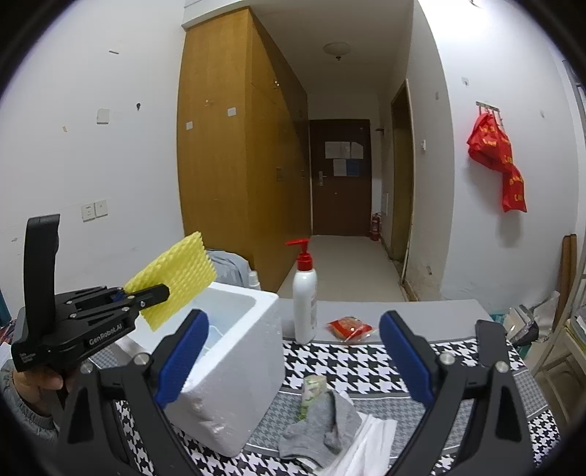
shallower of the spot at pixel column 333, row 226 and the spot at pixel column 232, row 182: the spot at pixel column 232, row 182
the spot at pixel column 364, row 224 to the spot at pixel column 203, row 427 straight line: 3.93 m
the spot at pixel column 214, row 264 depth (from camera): 1.42 m
